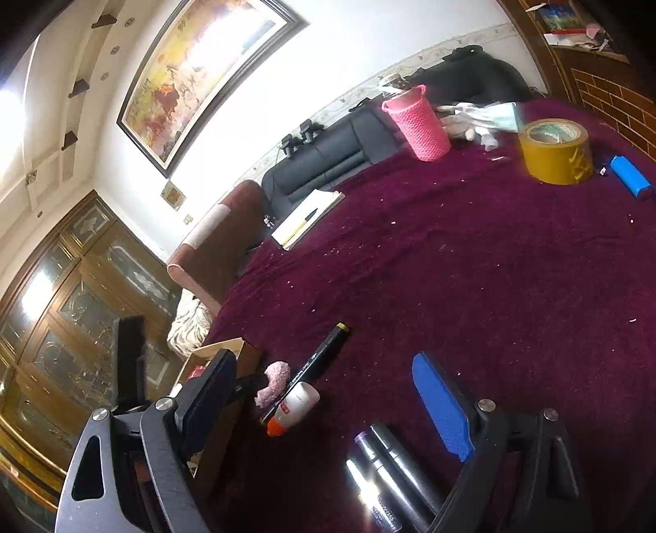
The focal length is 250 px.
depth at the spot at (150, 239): 2.85 m
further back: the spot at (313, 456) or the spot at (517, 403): The spot at (313, 456)
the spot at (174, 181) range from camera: 2.07 m
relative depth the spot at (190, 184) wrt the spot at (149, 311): -0.63 m
